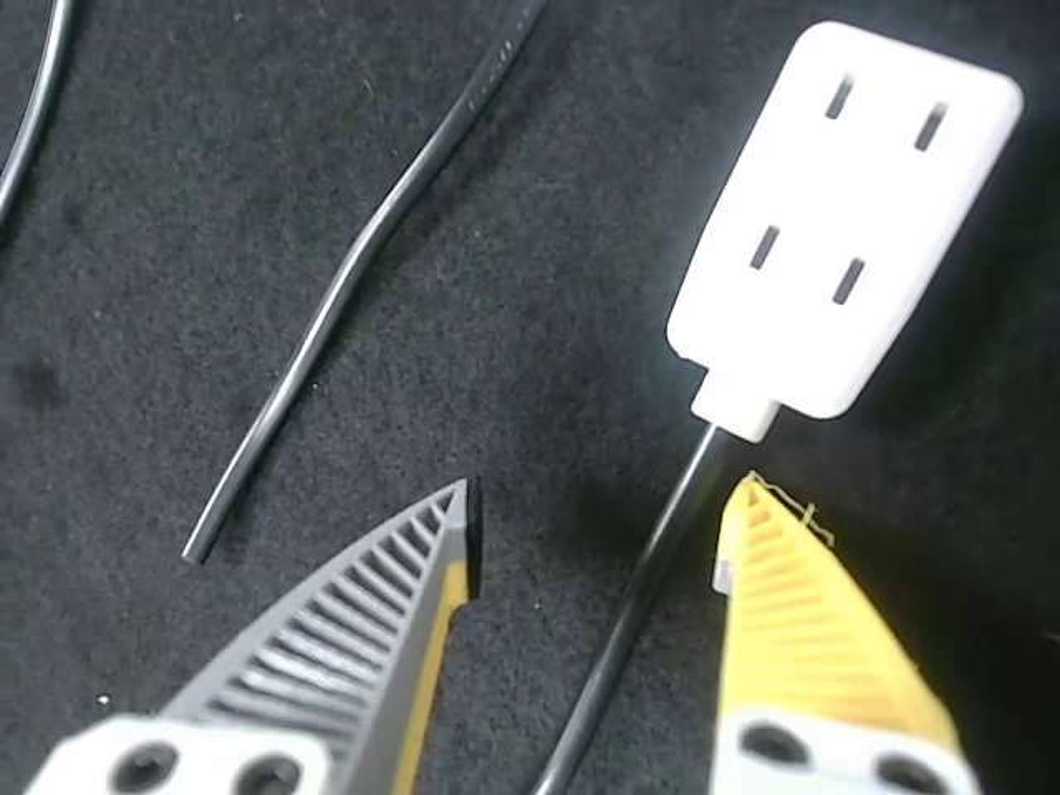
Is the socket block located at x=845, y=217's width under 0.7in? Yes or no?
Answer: no
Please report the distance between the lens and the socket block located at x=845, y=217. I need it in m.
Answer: 0.103m
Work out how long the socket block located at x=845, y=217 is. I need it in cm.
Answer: 5.8cm
